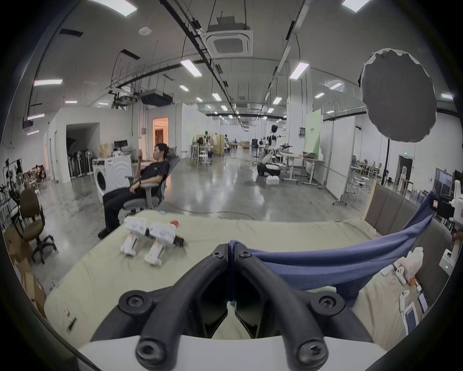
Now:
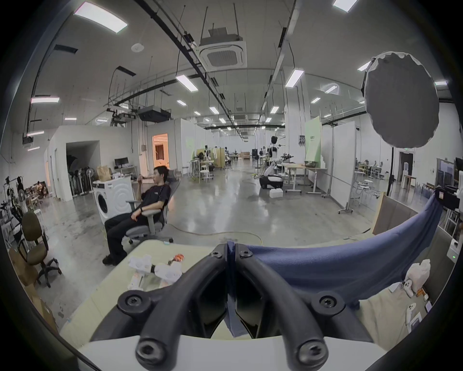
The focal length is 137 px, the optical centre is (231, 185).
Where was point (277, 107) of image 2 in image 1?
[280, 98]
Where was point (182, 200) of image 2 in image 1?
[179, 182]
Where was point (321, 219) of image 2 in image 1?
[315, 207]
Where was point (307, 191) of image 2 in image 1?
[304, 181]
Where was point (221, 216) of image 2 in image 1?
[217, 197]
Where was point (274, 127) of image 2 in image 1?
[276, 119]
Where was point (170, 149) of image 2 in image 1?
[170, 134]
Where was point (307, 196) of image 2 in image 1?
[303, 186]
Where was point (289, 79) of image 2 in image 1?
[294, 71]
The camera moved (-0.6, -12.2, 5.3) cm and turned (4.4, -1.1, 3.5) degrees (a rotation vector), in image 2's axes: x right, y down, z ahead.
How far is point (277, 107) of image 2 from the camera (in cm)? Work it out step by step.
Same point in image 1: (280, 98)
Lens distortion: too large to triangulate
Depth by eye ≈ 565.4 cm
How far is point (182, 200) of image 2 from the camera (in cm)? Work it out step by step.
Same point in image 1: (179, 182)
Lens distortion: small
Without the rotation = (179, 182) rotated by (-4.4, 1.1, -3.5) degrees = (182, 196)
Disparity in y = 196 − 200 = -4 px, too small to triangulate
Depth by eye ≈ 333.5 cm
